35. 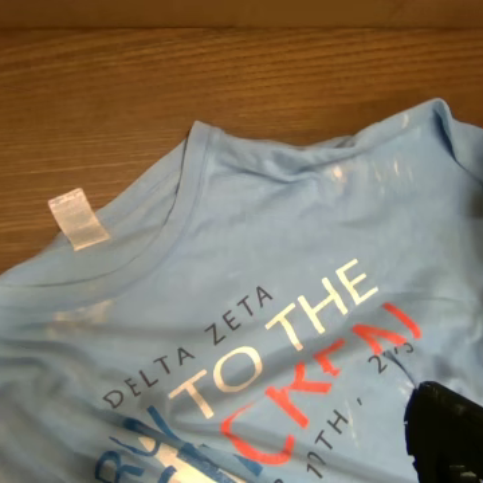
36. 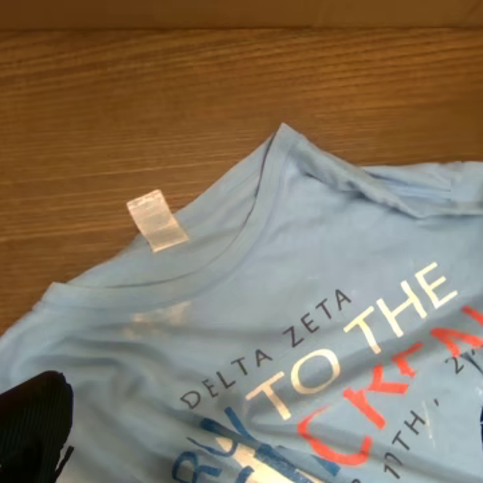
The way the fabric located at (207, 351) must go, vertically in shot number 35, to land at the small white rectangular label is up.
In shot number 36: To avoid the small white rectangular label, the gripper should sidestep right.
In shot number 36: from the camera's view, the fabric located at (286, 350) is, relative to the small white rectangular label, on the right.
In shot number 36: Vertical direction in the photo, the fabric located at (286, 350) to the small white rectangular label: up.
